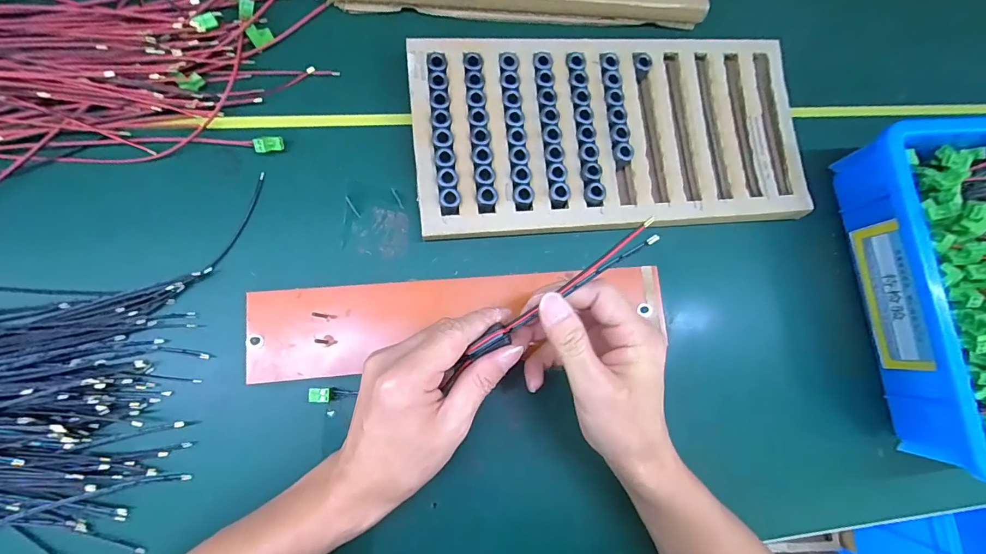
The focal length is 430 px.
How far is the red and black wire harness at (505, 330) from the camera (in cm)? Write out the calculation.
Edges: (444, 375), (652, 222)
Physical span: about 16.6 cm
Apparent span = sqrt((652 - 444)^2 + (375 - 222)^2) = 258 px
Depth = focal length * physical span / apparent span = 430 * 16.6 / 258 = 27.7 cm
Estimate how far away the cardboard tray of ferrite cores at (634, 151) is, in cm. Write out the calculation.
Edges: (413, 141), (793, 121)
Physical span: about 35.0 cm
Apparent span = sqrt((793 - 413)^2 + (141 - 121)^2) = 381 px
Depth = focal length * physical span / apparent span = 430 * 35.0 / 381 = 39.5 cm
